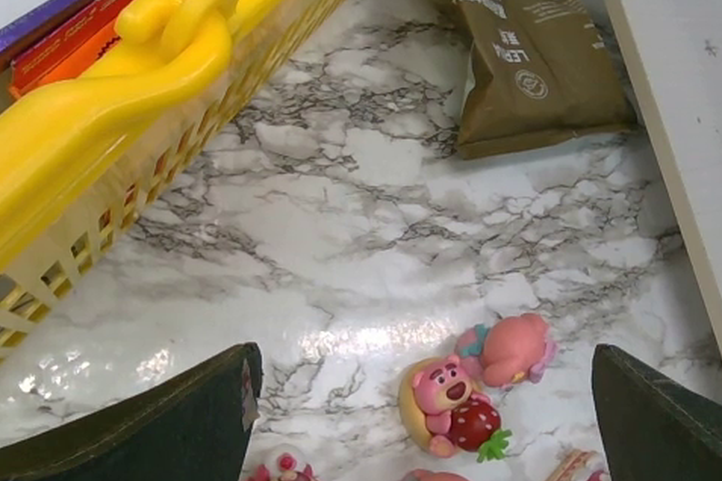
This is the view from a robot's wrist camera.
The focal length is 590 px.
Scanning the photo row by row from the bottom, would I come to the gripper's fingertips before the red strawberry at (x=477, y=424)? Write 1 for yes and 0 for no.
0

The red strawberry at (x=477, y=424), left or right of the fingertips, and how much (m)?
0.023 m to the right

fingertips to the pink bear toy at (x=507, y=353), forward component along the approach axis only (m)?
0.118 m

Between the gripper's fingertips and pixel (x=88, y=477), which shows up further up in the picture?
the gripper's fingertips

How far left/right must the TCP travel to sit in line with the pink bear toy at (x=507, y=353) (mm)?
42 mm to the right

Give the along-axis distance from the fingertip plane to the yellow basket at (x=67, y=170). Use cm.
0.6 cm

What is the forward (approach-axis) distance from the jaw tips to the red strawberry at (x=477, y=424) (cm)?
7.6 cm

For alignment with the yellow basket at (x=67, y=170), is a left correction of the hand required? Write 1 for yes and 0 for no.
1

